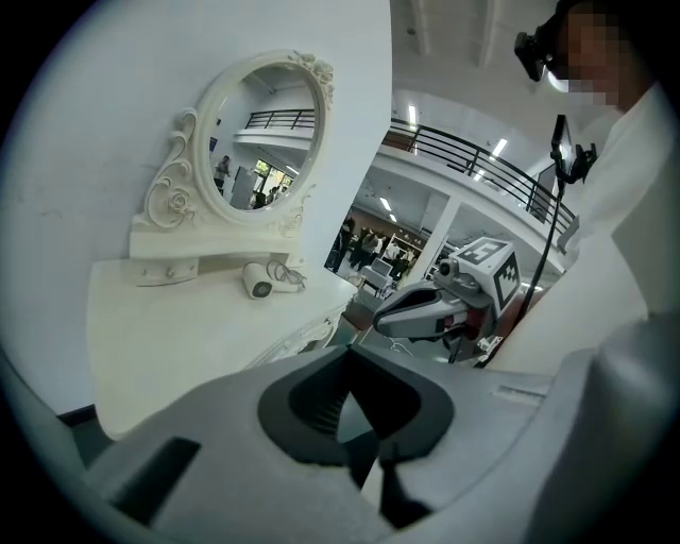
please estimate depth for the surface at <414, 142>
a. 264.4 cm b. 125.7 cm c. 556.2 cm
a. 264.4 cm

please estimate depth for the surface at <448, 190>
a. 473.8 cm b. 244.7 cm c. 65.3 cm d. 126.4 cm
b. 244.7 cm

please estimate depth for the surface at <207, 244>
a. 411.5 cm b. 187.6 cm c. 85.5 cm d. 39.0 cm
d. 39.0 cm

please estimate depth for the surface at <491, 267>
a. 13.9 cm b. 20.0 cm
a. 13.9 cm

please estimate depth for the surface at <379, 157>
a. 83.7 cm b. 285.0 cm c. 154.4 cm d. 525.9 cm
b. 285.0 cm

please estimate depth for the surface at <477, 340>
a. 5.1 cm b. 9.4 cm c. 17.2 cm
c. 17.2 cm

